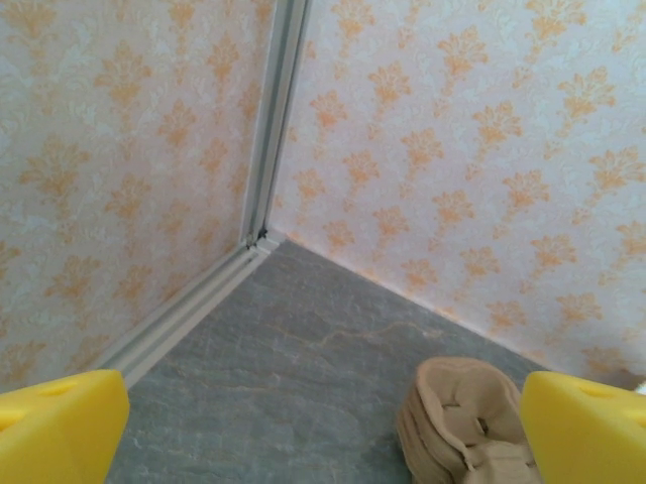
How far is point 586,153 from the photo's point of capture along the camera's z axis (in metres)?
0.462

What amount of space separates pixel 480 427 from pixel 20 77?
0.488 metres

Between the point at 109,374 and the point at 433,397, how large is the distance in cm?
33.7

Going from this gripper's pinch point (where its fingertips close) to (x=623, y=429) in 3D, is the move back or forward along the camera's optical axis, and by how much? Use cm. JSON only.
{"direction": "back", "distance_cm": 2.9}

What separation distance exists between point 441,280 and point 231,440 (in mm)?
383

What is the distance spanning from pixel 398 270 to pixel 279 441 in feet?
1.088

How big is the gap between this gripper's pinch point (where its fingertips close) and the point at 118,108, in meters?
0.350

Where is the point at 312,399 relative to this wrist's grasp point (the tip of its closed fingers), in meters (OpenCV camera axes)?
(-0.008, 0.145, 0.359)

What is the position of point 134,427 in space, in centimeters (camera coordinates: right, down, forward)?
(-17.9, 18.0, 38.5)

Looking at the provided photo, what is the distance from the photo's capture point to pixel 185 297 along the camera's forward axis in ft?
1.815

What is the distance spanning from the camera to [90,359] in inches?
18.55

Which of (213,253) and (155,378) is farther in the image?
(213,253)

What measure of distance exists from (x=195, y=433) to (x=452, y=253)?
41.6cm

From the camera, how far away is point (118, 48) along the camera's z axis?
0.324 metres

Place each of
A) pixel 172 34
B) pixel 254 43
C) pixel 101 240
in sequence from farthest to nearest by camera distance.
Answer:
pixel 254 43 > pixel 101 240 > pixel 172 34

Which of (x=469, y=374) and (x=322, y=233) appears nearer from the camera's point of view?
(x=469, y=374)

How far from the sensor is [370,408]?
460mm

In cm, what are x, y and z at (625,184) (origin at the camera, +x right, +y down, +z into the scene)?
(35.9, -6.9, 45.9)

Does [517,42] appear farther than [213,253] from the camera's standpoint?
No

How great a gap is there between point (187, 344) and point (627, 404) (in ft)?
1.510

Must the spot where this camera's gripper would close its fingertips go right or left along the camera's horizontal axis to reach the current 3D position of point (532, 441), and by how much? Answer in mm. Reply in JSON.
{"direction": "right", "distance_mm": 48}

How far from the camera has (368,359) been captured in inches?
20.38

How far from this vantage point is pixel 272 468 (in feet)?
1.261

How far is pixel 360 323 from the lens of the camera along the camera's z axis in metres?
0.565

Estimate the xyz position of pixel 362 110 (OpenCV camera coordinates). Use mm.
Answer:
(62, -184, 549)

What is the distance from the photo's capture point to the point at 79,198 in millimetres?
356

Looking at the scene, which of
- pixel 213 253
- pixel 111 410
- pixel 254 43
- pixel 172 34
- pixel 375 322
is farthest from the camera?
pixel 213 253
